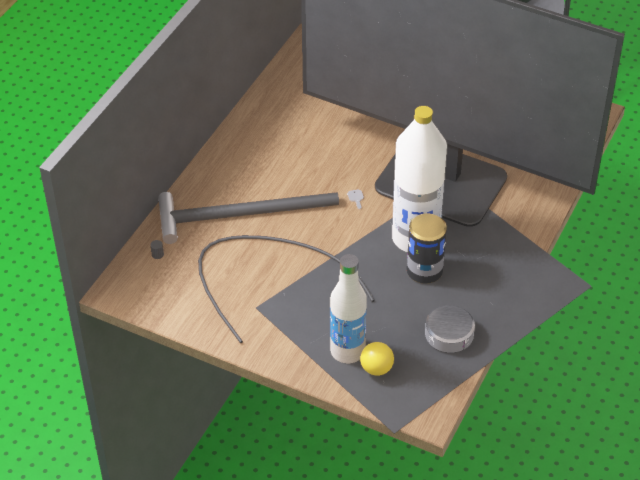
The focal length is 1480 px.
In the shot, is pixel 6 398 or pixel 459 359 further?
pixel 6 398

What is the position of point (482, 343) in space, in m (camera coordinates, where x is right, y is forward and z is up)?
(0.283, 2.584, -0.180)

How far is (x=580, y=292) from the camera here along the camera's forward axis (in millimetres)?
2662

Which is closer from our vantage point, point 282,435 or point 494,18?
point 494,18

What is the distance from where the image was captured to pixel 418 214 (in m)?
2.651

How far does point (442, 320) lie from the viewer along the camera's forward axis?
2.574 metres

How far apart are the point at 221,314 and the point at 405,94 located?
530mm

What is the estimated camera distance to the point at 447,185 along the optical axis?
9.293 ft

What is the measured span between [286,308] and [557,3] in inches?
62.97

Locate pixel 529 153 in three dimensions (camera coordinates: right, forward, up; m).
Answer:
(0.378, 2.679, 0.156)

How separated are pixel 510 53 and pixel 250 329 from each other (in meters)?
0.658

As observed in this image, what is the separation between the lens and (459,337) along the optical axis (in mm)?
2548

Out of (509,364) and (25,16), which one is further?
(25,16)

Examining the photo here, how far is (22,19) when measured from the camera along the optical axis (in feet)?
14.852

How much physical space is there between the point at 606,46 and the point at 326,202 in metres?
0.633

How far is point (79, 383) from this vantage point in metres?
3.586

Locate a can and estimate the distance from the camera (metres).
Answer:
[449,328], 2.562 metres

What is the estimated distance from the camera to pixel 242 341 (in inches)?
101.85
